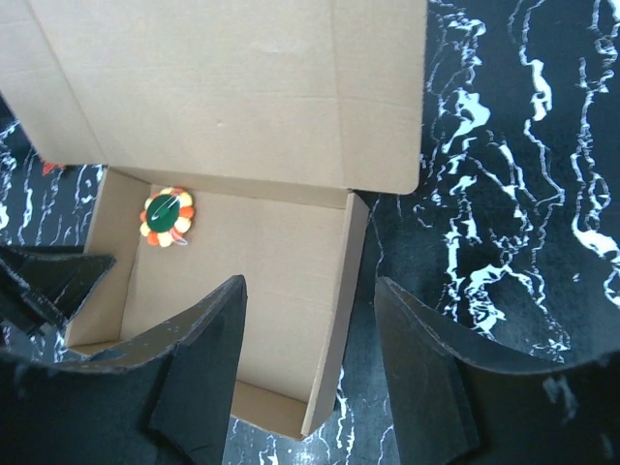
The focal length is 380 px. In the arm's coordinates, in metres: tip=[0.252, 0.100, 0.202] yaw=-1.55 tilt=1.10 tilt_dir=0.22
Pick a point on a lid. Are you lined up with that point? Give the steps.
Lid: at (289, 91)
Where the gripper would land if it went straight down: (394, 299)
Offset right in the image ~ -0.045 m
Offset up in the image ~ 0.137 m
Image right, in the arm's axes = (cos(yaw), sin(yaw)) = (cos(-1.55), sin(-1.55)) = (0.021, -1.000)
Image up, in the arm's axes = (-sin(yaw), cos(yaw)) = (1.000, 0.021)
Move = offset right * image right + offset up * image up = -0.045 * (0.021, -1.000) + 0.137 * (1.000, 0.021) = (0.136, 0.048) m
Target = tip + move = (0.252, 0.100) + (0.136, 0.048) = (0.388, 0.148) m
Distance to move = sqrt(0.136**2 + 0.048**2) = 0.144 m
Lined up (within 0.02 m)? 0.144 >= 0.02, so no
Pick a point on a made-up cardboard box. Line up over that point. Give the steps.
Made-up cardboard box: at (267, 107)
Where the gripper would land if it went straight down: (394, 299)
Offset right in the image ~ -0.065 m
Offset up in the image ~ 0.133 m
Image right, in the arm's axes = (cos(yaw), sin(yaw)) = (cos(-1.55), sin(-1.55)) = (0.021, -1.000)
Image up, in the arm's axes = (-sin(yaw), cos(yaw)) = (1.000, 0.021)
Move = offset right * image right + offset up * image up = -0.065 * (0.021, -1.000) + 0.133 * (1.000, 0.021) = (0.132, 0.068) m
Target = tip + move = (0.252, 0.100) + (0.132, 0.068) = (0.384, 0.168) m
Distance to move = sqrt(0.132**2 + 0.068**2) = 0.148 m
Lined up before the move (within 0.02 m)? 0.148 >= 0.02, so no
